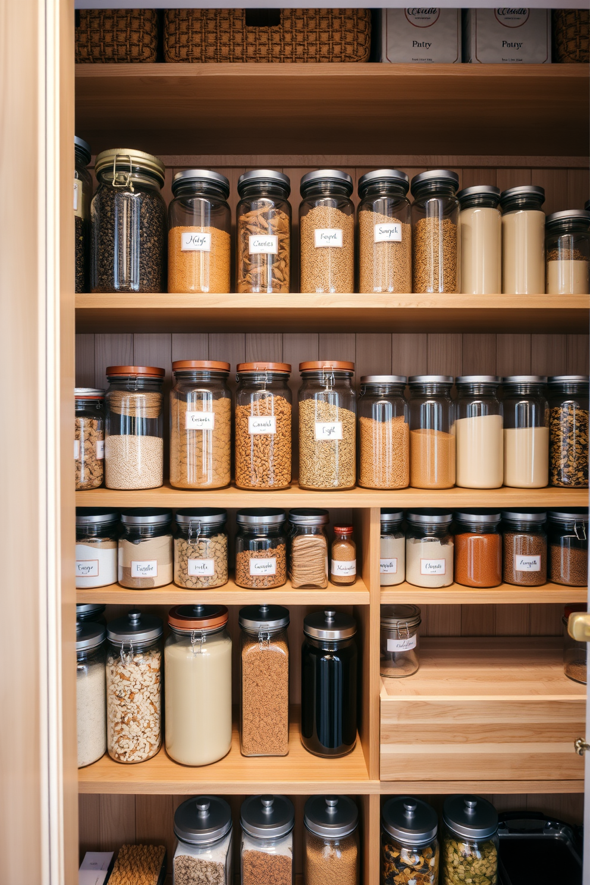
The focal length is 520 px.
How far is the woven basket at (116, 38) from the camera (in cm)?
103.2
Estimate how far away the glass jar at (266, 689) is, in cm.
109.2
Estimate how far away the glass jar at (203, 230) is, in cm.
102.5
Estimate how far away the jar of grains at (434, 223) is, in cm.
103.9
